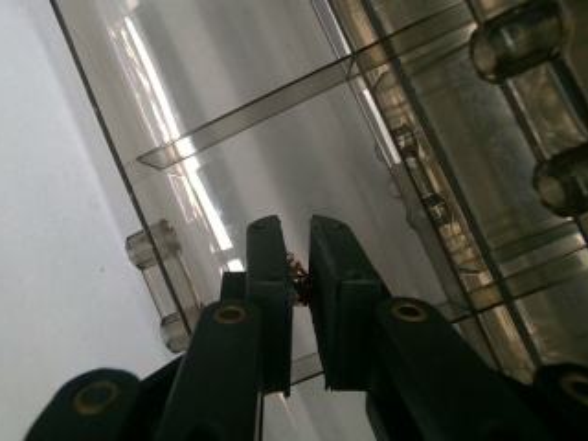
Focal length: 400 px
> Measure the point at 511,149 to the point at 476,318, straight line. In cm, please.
Roughly 6.4 centimeters.
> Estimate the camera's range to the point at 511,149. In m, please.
Roughly 0.155 meters.
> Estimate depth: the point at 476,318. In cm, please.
Roughly 15.2 centimeters.
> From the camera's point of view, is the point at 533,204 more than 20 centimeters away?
No.
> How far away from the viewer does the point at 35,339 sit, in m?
Roughly 0.147 meters.
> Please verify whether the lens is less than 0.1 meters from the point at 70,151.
No.
